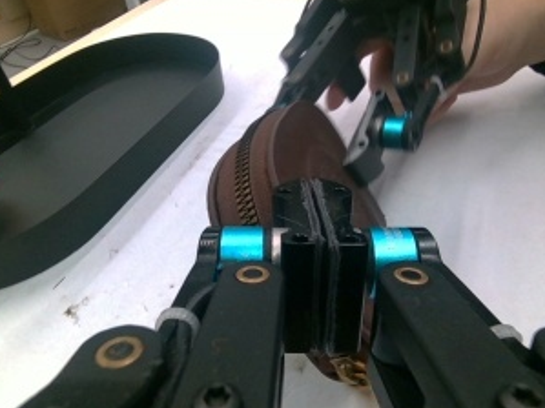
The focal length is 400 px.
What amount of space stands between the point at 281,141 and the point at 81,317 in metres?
0.14

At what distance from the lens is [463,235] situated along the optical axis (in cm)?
21.7

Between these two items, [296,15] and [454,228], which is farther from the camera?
[296,15]

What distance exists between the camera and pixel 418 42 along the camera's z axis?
0.590ft

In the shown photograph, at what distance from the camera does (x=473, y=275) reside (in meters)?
0.20

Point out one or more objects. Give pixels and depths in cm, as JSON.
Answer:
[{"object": "zip", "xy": [246, 186], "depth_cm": 14.4}]

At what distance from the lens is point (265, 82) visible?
0.37 meters

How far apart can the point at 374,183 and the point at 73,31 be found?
262.1 centimetres

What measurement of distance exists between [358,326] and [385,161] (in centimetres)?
20.0

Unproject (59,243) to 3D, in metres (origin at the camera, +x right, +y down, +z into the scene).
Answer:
(-0.119, 0.022, 0.220)

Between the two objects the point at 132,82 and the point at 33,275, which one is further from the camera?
the point at 132,82

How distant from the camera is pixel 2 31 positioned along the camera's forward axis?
2.37m

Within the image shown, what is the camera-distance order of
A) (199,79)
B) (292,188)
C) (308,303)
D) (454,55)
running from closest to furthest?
(308,303)
(292,188)
(454,55)
(199,79)

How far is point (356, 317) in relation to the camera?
0.09 m

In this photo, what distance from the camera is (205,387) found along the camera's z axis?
0.159 ft

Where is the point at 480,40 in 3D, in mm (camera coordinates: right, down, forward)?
(119, -93, 225)

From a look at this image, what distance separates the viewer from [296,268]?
0.282 ft

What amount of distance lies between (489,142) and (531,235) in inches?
3.49
